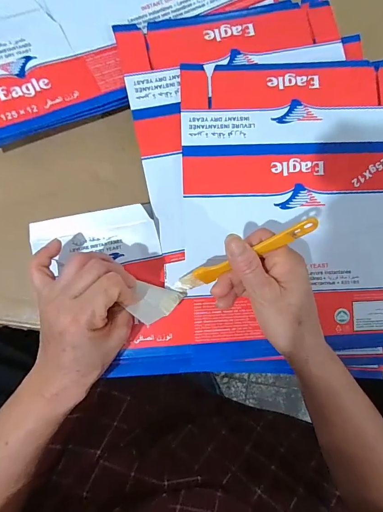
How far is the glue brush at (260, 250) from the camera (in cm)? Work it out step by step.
Edge pixels: (173, 289), (318, 223)
Physical span across the line of sight ≈ 13.6 cm
Apparent span = √((318 - 173)² + (289 - 223)²) = 159 px
Focal length ≈ 320 px
Depth = focal length · physical span / apparent span = 320 · 13.6 / 159 = 27.4 cm
